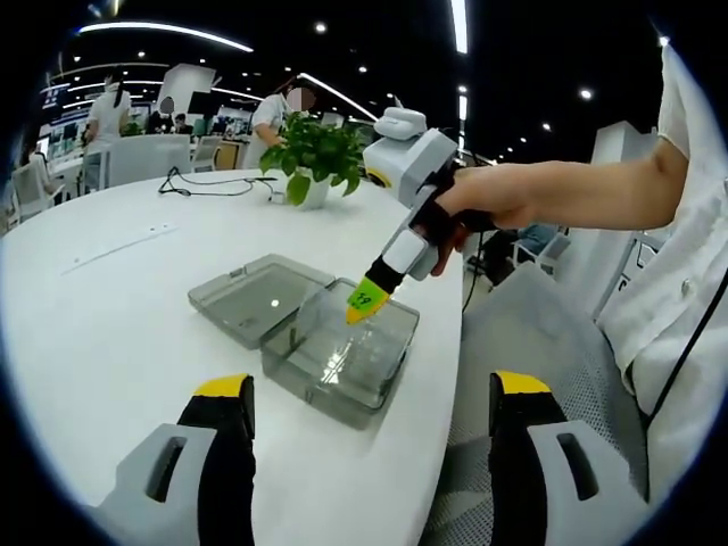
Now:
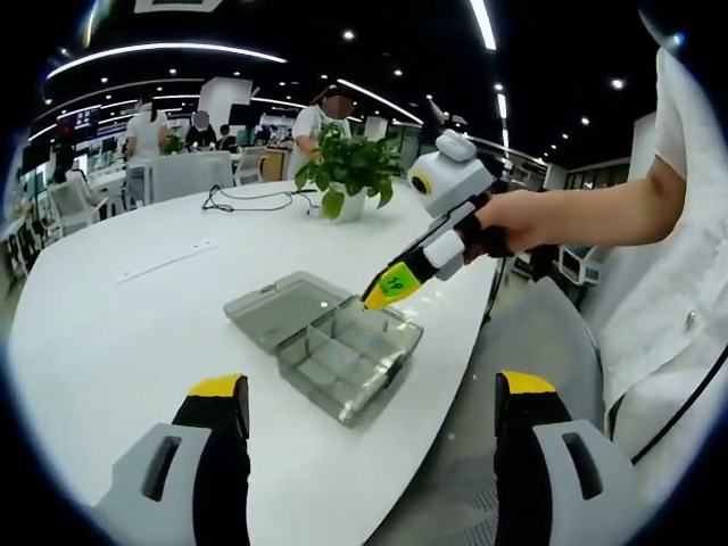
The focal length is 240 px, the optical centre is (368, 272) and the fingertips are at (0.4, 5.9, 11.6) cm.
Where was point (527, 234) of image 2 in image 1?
[515, 216]
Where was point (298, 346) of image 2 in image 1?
[283, 337]
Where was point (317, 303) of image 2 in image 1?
[296, 288]
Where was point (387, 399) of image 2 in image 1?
[391, 393]
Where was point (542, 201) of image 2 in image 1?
[531, 175]
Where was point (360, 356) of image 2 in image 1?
[352, 346]
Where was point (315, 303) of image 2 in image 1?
[293, 288]
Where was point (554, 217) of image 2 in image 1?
[545, 196]
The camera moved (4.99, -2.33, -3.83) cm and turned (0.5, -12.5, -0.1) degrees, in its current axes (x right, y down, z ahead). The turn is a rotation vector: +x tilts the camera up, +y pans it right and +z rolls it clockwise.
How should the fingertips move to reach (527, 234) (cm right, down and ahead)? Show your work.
Match in image 1: (515, 216)
Lens distortion: too large to triangulate
Depth ≈ 20.9 cm
Right of the camera ≈ 16.5 cm
Down from the camera ≈ -3.9 cm
From the fingertips = (right, down, depth) − fingertips = (16.5, -3.9, 20.9) − (0.4, 5.9, 11.6) = (16.1, -9.8, 9.3) cm
Between the fingers? no
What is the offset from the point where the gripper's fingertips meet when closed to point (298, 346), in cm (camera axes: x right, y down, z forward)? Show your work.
Match in image 1: (283, 337)
Lens distortion: small
Without the rotation = (283, 337) rotated by (-0.5, 12.5, 0.1) degrees = (338, 336)
Shift in x = 338 − 298 = 40 px
Pixels from centre = 338 − 368 = -30 px
Depth = (focal length × move right − pixels from centre × move ahead) / shift = (240 × 4.99 − (-30) × (-3.83)) / 40 = (1197.6 − 114.9) / 40 = 1082.7 / 40 = 27.1 cm
Right of the camera ≈ -8.4 cm
Down from the camera ≈ 8.9 cm
From the fingertips = (right, down, depth) − fingertips = (-8.4, 8.9, 27.1) − (0.4, 5.9, 11.6) = (-8.8, 3.0, 15.5) cm
Between the fingers? no
